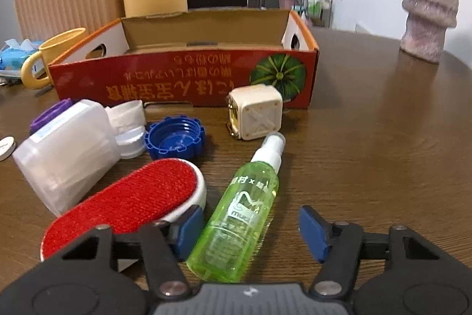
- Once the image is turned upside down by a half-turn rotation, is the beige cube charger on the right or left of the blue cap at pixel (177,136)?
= left
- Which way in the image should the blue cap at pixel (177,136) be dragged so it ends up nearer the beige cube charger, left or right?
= right
